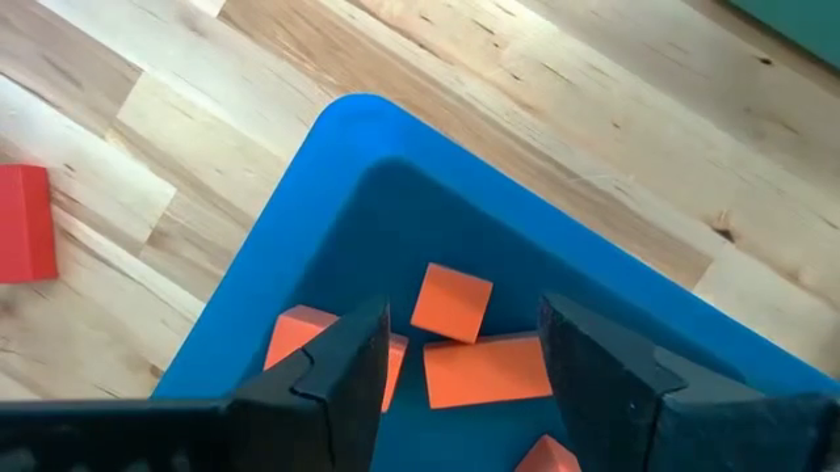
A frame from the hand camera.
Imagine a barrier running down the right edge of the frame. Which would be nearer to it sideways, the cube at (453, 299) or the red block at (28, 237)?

The cube.

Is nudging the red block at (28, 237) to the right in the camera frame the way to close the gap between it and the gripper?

Yes.

